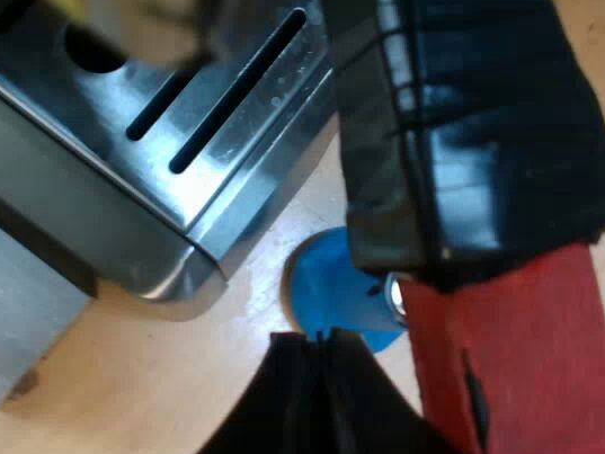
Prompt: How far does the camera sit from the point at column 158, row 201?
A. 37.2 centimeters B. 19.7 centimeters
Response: B

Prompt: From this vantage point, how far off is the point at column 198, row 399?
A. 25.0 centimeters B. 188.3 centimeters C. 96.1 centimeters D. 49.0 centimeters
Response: A

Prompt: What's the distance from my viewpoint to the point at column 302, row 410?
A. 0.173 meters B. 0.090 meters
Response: B

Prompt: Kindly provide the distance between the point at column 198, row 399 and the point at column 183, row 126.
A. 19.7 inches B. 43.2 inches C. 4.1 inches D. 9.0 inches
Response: C

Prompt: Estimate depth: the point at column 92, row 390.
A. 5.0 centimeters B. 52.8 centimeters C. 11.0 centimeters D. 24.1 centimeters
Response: D

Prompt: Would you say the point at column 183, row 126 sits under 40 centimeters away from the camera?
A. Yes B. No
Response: A

